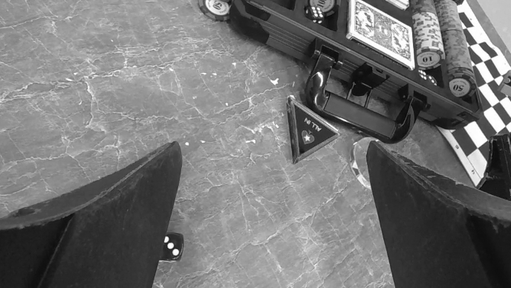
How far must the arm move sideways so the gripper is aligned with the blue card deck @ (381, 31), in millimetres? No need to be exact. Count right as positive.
120

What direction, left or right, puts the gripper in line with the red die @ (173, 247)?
left

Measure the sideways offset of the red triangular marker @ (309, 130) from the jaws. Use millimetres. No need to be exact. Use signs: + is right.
33

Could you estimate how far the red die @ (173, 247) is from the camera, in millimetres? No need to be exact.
213

